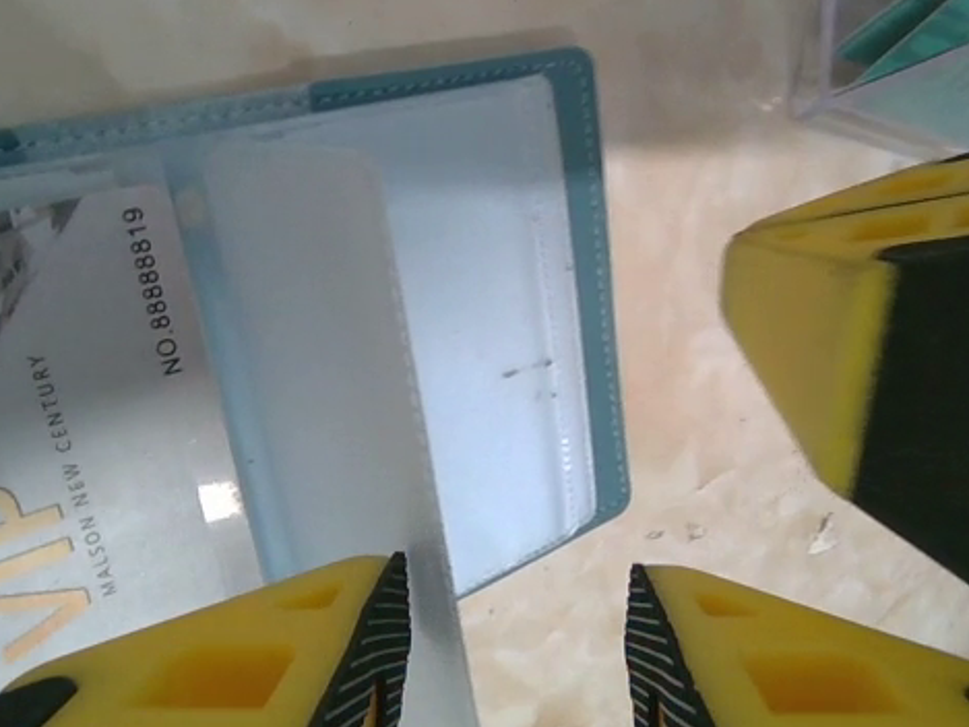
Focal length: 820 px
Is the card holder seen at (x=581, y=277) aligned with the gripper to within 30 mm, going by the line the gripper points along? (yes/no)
yes

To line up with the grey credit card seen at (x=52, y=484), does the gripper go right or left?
left

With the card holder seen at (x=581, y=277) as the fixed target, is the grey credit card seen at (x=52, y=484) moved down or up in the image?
up

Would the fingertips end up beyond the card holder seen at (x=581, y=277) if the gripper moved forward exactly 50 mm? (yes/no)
no

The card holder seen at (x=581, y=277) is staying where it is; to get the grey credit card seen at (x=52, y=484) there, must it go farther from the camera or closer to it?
farther

